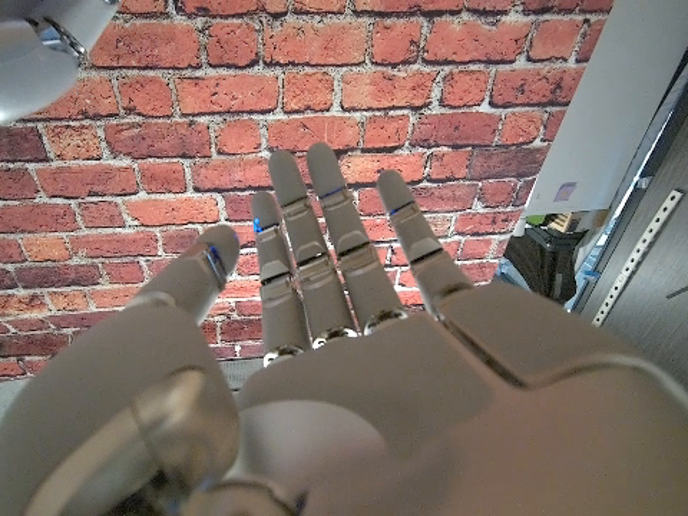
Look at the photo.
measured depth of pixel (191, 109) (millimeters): 546
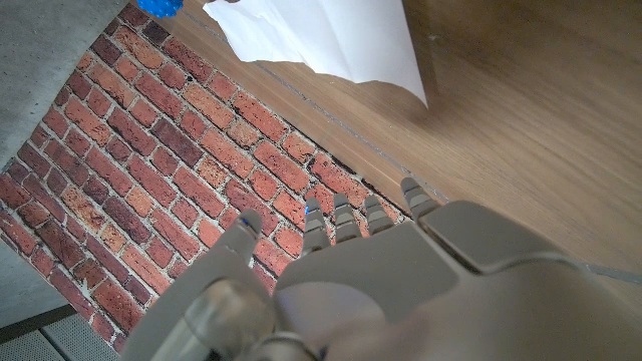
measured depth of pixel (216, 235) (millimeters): 648
